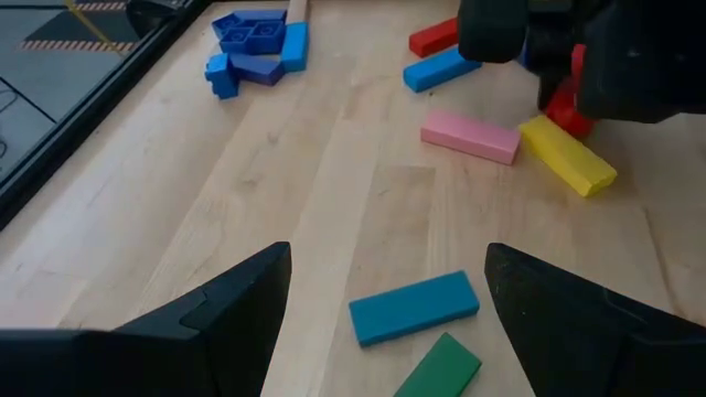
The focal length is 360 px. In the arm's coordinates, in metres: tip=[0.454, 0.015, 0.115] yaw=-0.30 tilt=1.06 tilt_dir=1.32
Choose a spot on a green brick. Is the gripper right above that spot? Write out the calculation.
Green brick: pixel (438, 367)
Going straight down, the gripper lands at: (396, 371)
Gap right in the image ≈ 0.022 m
Gap up in the image ≈ -0.003 m
Image right, in the arm's axes = (cos(yaw), sin(yaw)) = (cos(-0.30), sin(-0.30)) = (0.955, -0.296)
Image up, in the arm's axes = (-sin(yaw), cos(yaw)) = (0.296, 0.955)
Move = gap right · image right + gap up · image up = 0.022 · (0.955, -0.296) + (-0.003) · (0.296, 0.955) = (0.020, -0.009) m
New position = tip + move = (0.454, 0.015) + (0.020, -0.009) = (0.474, 0.006) m
Distance to move = √(0.020² + (-0.009)²) = 0.022 m
Lined up (within 0.02 m)? 0.022 ≥ 0.02, so no
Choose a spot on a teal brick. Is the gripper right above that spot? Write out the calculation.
Teal brick: pixel (414, 307)
Going straight down, the gripper lands at: (396, 371)
Gap right in the image ≈ 0.013 m
Gap up in the image ≈ 0.030 m
Image right, in the arm's axes = (cos(yaw), sin(yaw)) = (cos(-0.30), sin(-0.30)) = (0.955, -0.296)
Image up, in the arm's axes = (-sin(yaw), cos(yaw)) = (0.296, 0.955)
Move = gap right · image right + gap up · image up = 0.013 · (0.955, -0.296) + 0.030 · (0.296, 0.955) = (0.021, 0.025) m
New position = tip + move = (0.454, 0.015) + (0.021, 0.025) = (0.475, 0.040) m
Distance to move = √(0.021² + 0.025²) = 0.033 m
Lined up (within 0.02 m)? 0.033 ≥ 0.02, so no
